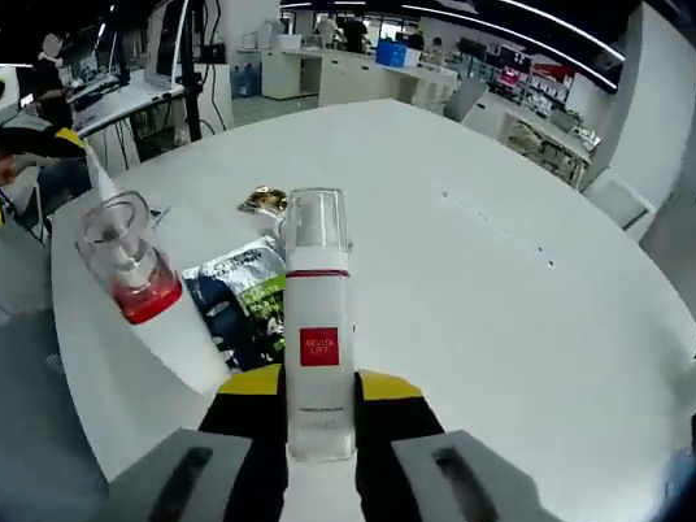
- Which one is closer up, the spot at pixel (388, 59) or the spot at pixel (418, 348)?
- the spot at pixel (418, 348)
- So how far away from us is the spot at pixel (177, 322) in this picture?
- 4.7 inches
- Depth check: which is nearer the camera, the spot at pixel (317, 481) or the spot at pixel (96, 172)?
- the spot at pixel (96, 172)
- Depth to the spot at pixel (100, 231), please.
- 3.1 inches
